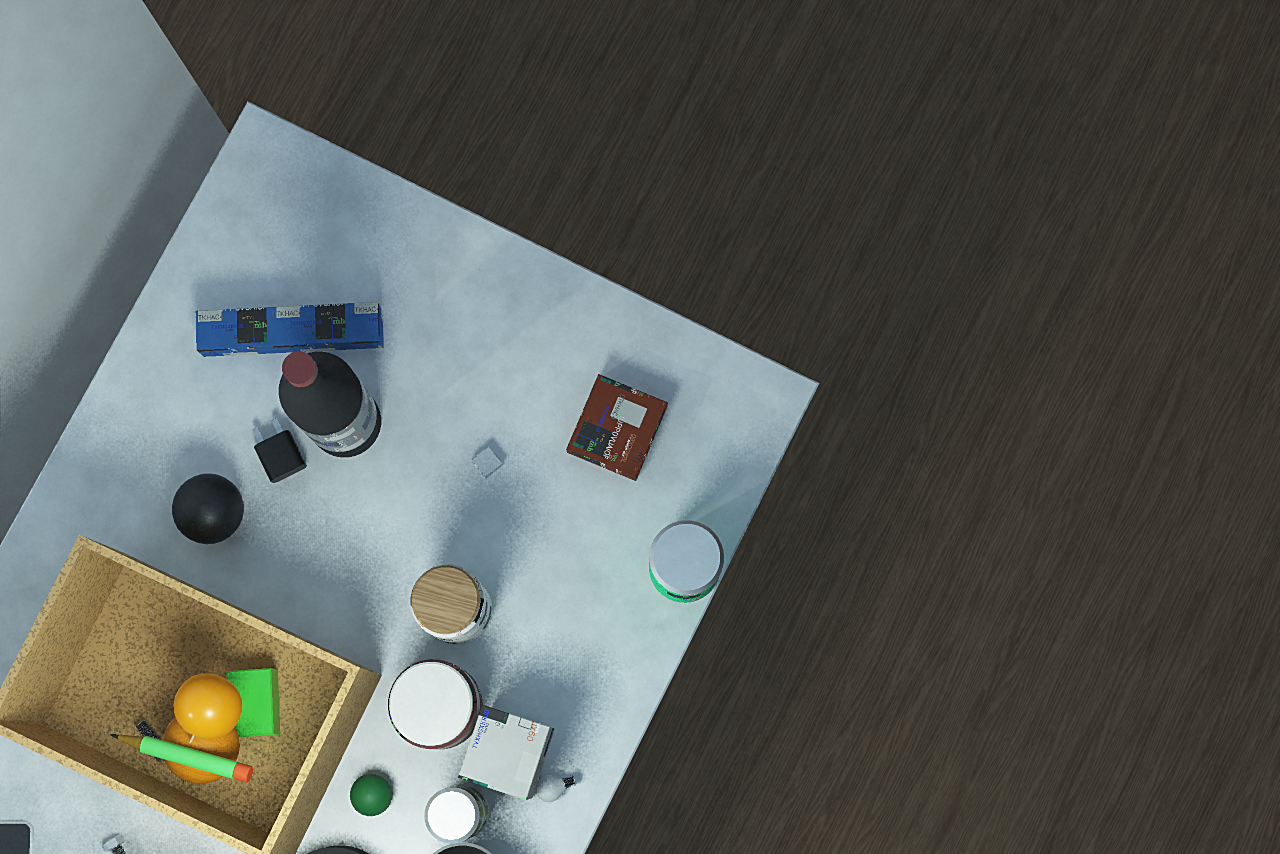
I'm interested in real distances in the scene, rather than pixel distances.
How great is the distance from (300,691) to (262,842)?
0.18 meters

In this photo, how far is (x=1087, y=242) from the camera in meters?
2.81

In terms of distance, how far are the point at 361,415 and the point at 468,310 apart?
0.21m

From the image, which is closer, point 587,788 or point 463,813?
point 463,813

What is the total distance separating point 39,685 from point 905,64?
58.05 inches

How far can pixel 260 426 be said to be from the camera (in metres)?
2.16

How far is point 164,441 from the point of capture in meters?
2.15

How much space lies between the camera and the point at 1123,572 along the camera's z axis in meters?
2.74

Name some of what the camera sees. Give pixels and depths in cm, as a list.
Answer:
- bottle (329, 403): 194.1 cm
- block (487, 462): 213.6 cm

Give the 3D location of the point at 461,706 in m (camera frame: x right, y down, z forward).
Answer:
(-0.175, 0.274, 2.010)

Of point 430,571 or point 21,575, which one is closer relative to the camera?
point 430,571

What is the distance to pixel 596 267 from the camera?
110.39 inches

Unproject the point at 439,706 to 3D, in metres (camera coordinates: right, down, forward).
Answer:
(-0.196, 0.274, 2.010)

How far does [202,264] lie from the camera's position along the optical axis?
2.19m

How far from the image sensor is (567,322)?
2175 millimetres

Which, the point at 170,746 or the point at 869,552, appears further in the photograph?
the point at 869,552

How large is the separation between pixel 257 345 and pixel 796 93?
101.2cm

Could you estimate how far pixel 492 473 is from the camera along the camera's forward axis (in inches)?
84.56
